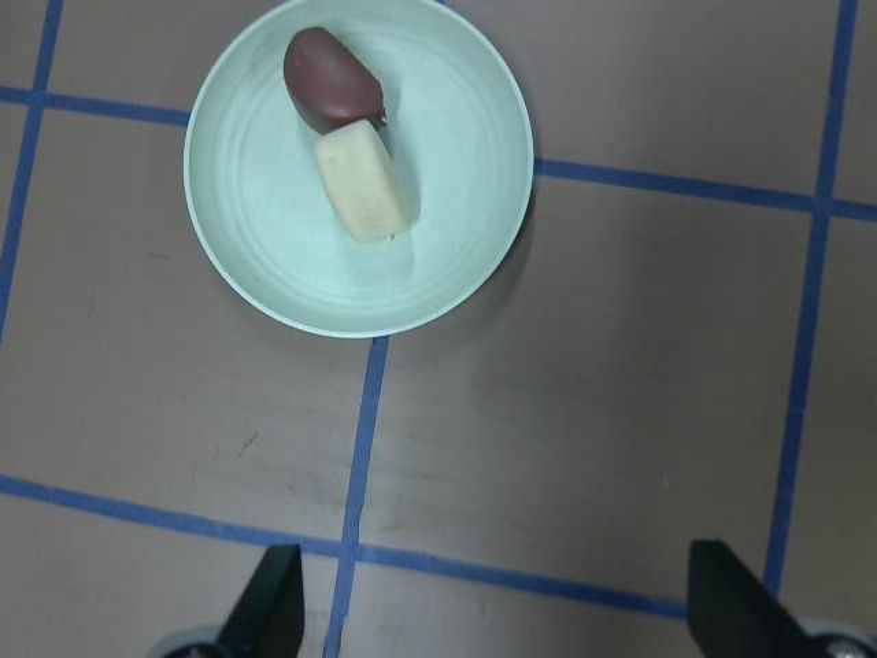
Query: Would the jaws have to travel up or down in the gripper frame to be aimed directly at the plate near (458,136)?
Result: In gripper coordinates, pointing straight at the plate near (458,136) requires the gripper to move up.
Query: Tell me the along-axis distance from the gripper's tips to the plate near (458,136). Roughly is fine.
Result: Counting only the direction the gripper points, the plate near (458,136) is ahead of the jaw tips by 23 cm.
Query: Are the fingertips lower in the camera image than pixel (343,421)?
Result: Yes.
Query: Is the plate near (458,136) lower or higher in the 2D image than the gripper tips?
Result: The plate near (458,136) is higher in the 2D image.
